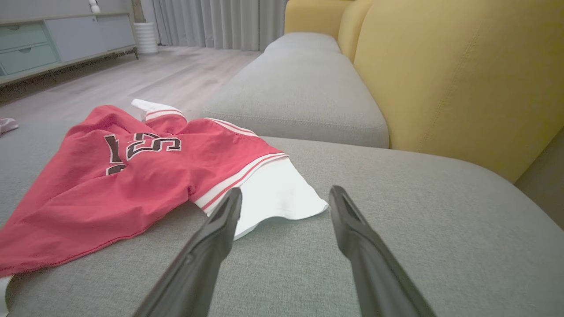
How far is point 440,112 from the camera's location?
1.546 feet

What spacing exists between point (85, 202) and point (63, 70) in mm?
3017

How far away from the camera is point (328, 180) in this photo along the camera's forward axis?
30.6cm

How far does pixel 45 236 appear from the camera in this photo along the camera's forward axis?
0.641 ft

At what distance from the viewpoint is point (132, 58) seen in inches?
104.87

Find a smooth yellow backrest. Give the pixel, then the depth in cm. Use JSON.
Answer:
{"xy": [463, 79], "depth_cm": 42.1}

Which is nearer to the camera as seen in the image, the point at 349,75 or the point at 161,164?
the point at 161,164

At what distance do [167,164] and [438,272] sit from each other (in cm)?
30.0

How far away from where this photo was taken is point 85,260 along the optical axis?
197mm

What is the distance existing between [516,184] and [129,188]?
0.834 meters

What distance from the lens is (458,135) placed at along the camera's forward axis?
48.0 centimetres

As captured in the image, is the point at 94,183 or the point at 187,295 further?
the point at 94,183

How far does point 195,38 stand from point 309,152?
403.7 cm

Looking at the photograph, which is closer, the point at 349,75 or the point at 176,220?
the point at 176,220

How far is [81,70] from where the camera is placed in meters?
2.175

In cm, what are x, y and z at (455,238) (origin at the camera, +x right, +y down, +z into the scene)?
(19.8, 7.2, 24.3)

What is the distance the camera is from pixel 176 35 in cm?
345.0

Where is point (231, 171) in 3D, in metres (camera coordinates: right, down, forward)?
(-0.069, -0.006, 0.295)
